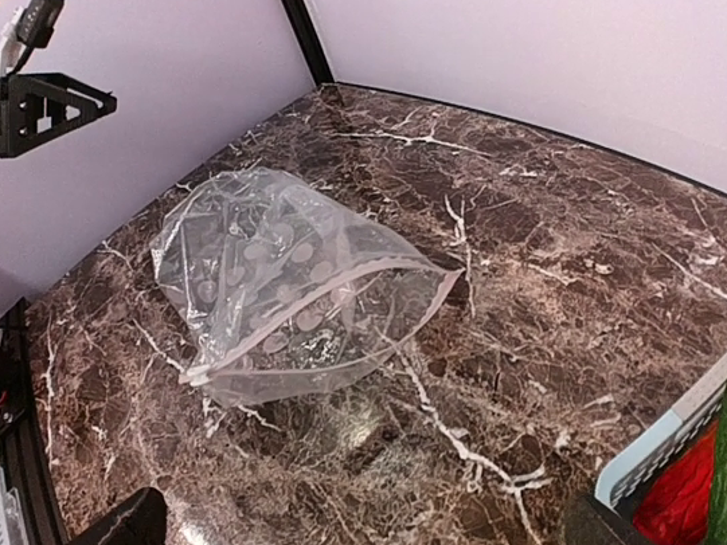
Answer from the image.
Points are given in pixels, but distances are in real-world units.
[request] What distance is there between the spot at x=530, y=508 and the spot at x=34, y=200? Reply in plain English.
[reply] The segment joining the spot at x=530, y=508 and the spot at x=34, y=200 has a length of 809 mm.
[request] Depth estimate for the spot at x=426, y=168, please. Reply in plain English.
[reply] The spot at x=426, y=168 is at a depth of 545 mm.
[request] Which one is deeper in the image, the spot at x=501, y=197 or the spot at x=85, y=61? Reply in plain English.
[reply] Of the spot at x=85, y=61 and the spot at x=501, y=197, the one farther from the camera is the spot at x=85, y=61.
[request] farther from camera: the spot at x=530, y=508 than the spot at x=303, y=474? Write 1 for yes and 0 for no.
[reply] 0
[request] If I'm looking through this camera, how far away is the spot at x=34, y=200? Reply in plain English.
[reply] From where the picture was taken, the spot at x=34, y=200 is about 633 mm away.
[request] What's the camera's distance to the spot at x=691, y=47? Reply in plain English.
[reply] The camera is separated from the spot at x=691, y=47 by 336 mm.
[request] How far apart are the spot at x=426, y=168 and the spot at x=303, y=474 in real space, point to point? Reply in plain English.
[reply] distance from the spot at x=426, y=168 to the spot at x=303, y=474 is roughly 376 mm
